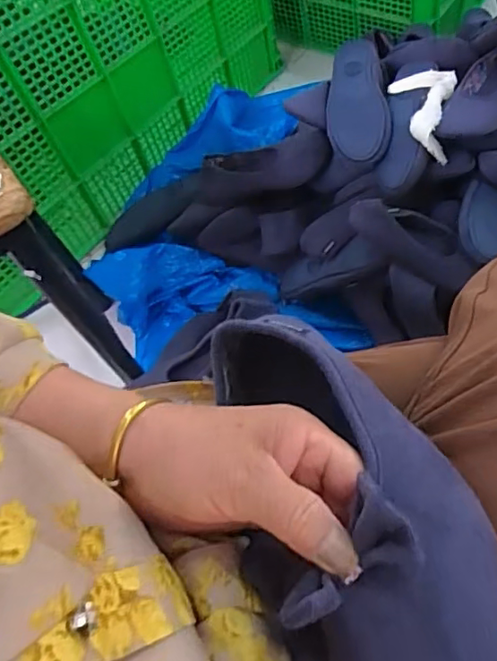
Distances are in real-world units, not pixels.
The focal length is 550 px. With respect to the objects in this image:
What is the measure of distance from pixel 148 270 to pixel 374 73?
1.762ft

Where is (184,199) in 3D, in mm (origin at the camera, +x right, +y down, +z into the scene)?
(-125, -271, 1108)

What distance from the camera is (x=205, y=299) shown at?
1055 mm

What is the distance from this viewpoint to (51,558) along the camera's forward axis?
216 mm

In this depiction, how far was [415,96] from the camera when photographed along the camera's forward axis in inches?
31.83

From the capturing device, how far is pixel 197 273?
107.3 centimetres

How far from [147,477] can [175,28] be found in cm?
105.2

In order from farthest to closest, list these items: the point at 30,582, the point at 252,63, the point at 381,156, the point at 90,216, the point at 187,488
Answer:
the point at 252,63 > the point at 90,216 > the point at 381,156 > the point at 187,488 > the point at 30,582

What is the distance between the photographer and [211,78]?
1222 mm

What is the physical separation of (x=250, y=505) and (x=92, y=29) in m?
0.942

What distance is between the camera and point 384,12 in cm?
120.9

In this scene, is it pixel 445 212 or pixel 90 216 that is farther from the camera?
pixel 90 216

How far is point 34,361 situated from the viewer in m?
0.326

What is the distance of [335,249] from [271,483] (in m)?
0.687

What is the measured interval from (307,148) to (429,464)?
749 millimetres

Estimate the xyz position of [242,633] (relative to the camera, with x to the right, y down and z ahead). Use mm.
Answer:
(2, 131, 282)

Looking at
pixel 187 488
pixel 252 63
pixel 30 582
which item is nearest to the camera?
pixel 30 582

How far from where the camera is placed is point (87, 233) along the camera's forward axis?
3.976ft

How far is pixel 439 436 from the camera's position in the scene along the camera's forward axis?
0.314 metres

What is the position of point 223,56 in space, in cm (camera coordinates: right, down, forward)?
(-6.1, -62.7, 118.2)

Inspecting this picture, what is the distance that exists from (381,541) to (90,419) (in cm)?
15.1

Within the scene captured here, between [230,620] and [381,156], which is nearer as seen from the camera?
[230,620]
